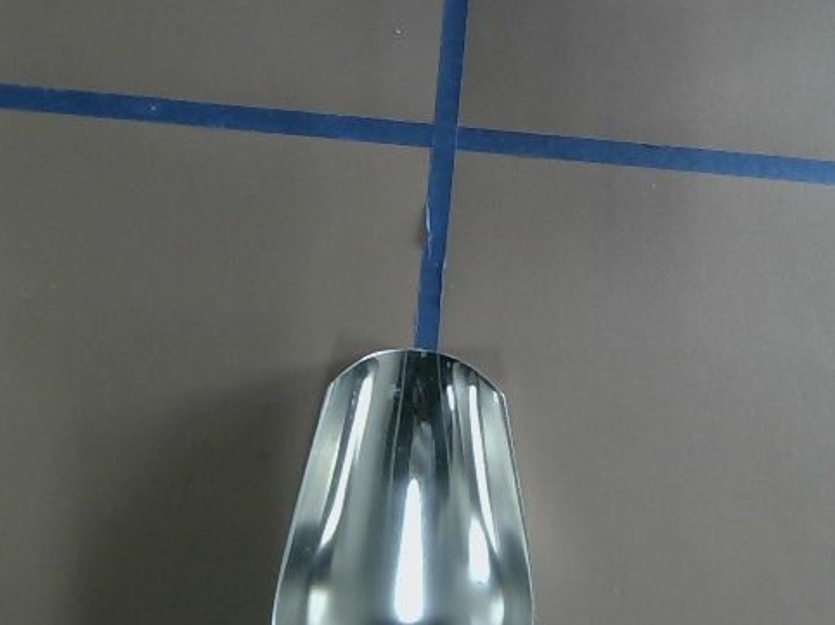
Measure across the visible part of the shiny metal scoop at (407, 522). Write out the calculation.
Real size: about 9.0 cm
Opposite edges: (291, 522), (524, 522)
Apparent size = 524 - 291 = 233 px
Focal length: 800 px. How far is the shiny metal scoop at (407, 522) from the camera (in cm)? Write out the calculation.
Distance = focal length * real size / apparent size = 800 * 9.0 / 233 = 30.9 cm
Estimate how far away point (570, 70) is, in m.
0.333
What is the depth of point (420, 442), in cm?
31.5
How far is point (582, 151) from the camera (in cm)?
33.4
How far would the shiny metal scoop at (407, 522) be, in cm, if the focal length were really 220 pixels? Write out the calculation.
Distance = focal length * real size / apparent size = 220 * 9.0 / 233 = 8.5 cm
